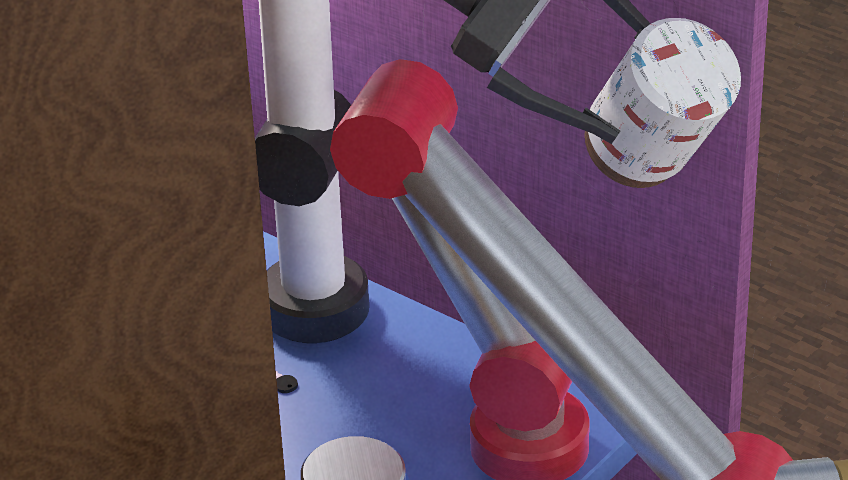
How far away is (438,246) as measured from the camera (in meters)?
1.726

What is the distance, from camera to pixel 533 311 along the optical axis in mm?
1652

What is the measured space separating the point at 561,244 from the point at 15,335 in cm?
69.0

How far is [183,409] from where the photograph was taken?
1541 millimetres

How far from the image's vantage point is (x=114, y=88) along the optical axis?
4.528ft

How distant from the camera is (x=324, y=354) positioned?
6.439ft

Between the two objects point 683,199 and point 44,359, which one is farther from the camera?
point 683,199

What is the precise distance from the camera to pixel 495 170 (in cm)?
202.7

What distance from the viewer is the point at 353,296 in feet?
6.461

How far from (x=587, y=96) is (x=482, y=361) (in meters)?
0.272

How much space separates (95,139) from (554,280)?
1.314 feet

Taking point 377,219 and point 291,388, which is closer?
point 291,388

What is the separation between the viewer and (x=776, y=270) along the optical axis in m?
3.287

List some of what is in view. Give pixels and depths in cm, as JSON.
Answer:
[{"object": "jar", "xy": [663, 101], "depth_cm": 170.0}]

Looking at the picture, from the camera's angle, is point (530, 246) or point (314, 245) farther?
point (314, 245)

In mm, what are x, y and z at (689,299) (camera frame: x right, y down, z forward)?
(226, 51, 1952)

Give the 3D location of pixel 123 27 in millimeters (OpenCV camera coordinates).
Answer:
(-178, -126, 1360)

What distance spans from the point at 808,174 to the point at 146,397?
83.11 inches
